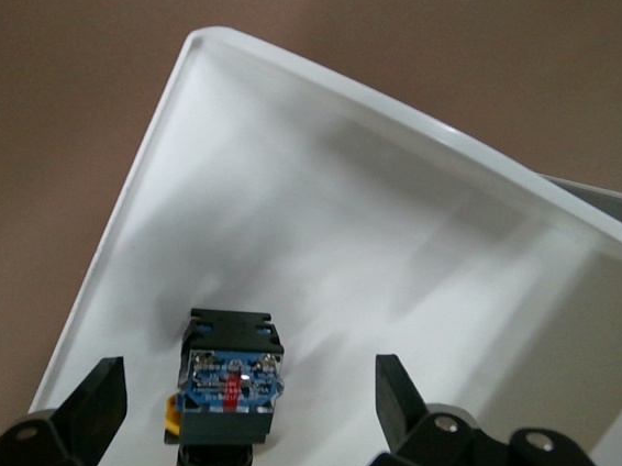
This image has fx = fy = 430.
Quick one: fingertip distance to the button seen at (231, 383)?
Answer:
About 0.022 m
